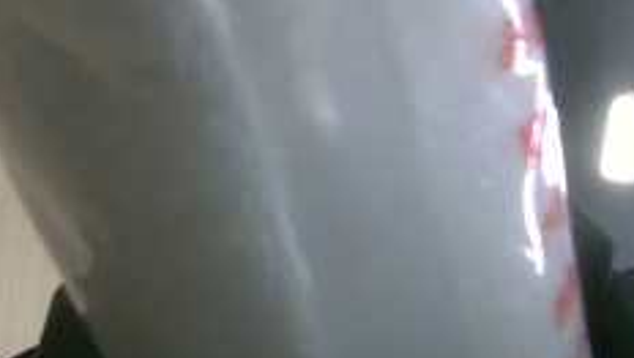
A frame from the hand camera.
- bag pixel: (291, 159)
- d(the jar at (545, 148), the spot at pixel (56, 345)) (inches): Not visible.
